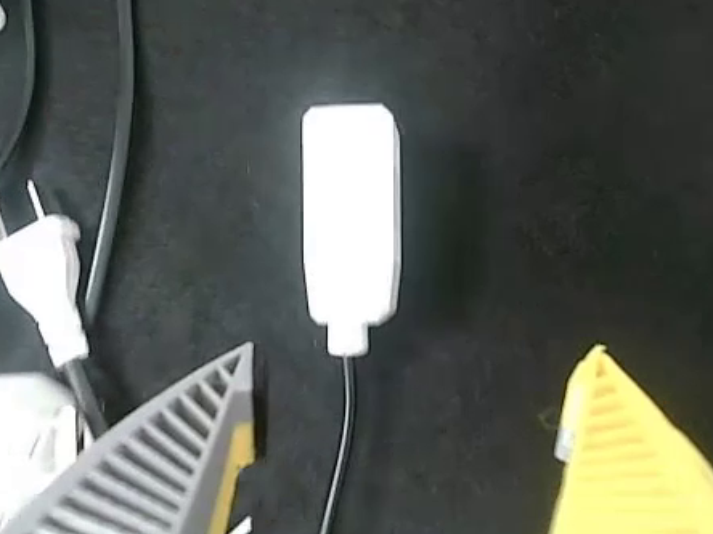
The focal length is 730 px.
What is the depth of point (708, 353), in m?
0.171
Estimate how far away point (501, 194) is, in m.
0.188
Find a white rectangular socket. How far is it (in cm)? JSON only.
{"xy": [349, 215], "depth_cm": 16.7}
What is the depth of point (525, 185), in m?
0.187
